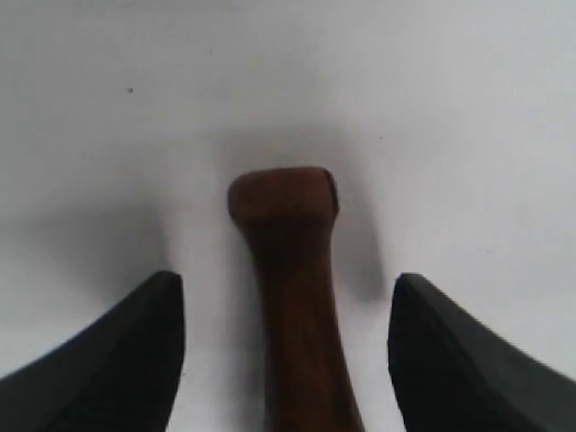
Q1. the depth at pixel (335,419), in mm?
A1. 118 millimeters

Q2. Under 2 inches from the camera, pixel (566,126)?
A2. No

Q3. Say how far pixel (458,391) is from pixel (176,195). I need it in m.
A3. 0.078 meters

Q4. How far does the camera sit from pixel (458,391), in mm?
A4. 82 millimeters

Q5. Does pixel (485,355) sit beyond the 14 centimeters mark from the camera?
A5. No

